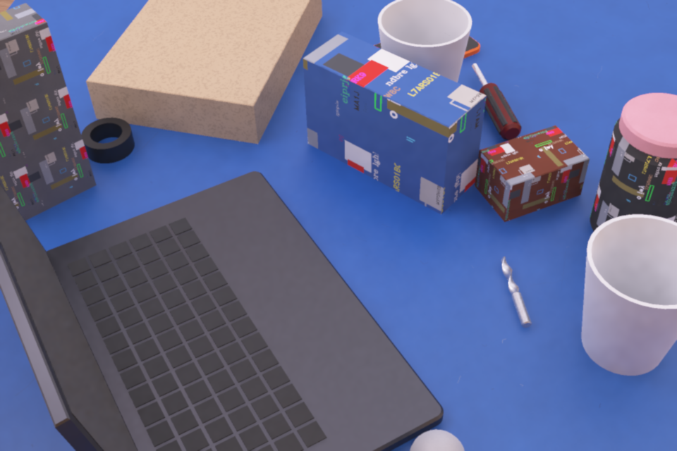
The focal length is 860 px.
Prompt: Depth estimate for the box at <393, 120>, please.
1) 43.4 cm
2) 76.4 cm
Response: 2

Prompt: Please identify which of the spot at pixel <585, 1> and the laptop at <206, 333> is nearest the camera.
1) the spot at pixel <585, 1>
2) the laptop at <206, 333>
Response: 2

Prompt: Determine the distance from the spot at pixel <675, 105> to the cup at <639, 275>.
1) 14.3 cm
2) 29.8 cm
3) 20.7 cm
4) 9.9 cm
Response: 1

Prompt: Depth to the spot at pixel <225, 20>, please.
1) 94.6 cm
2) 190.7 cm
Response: 1

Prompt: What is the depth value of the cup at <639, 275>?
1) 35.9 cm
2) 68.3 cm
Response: 2

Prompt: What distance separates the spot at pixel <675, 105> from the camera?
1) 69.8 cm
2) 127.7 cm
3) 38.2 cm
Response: 1

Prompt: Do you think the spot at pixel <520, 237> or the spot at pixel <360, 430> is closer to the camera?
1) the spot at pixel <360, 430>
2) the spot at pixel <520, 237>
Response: 1

